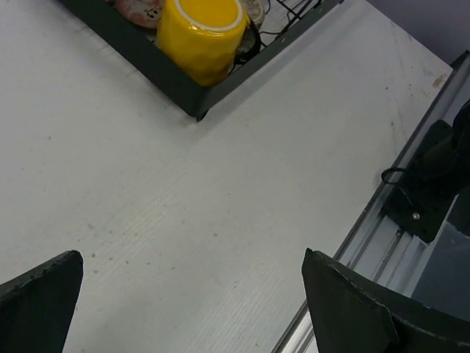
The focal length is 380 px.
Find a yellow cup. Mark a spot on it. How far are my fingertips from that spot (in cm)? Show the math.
Where the fingertips would meet: pixel (188, 276), depth ≈ 14.8 cm
Yellow cup: pixel (200, 25), depth ≈ 35.3 cm
Ahead = object depth - fingertip depth = 35.3 - 14.8 = 20.5 cm
Right of the fingertips ≈ -0.1 cm
Down from the fingertips ≈ -20.0 cm
Distance = sqrt(ahead^2 + right^2 + down^2) = sqrt(20.5^2 + (-0.1)^2 + (-20.0)^2) = 28.6 cm
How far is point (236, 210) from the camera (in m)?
0.415
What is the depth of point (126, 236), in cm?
37.2
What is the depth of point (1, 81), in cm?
40.1
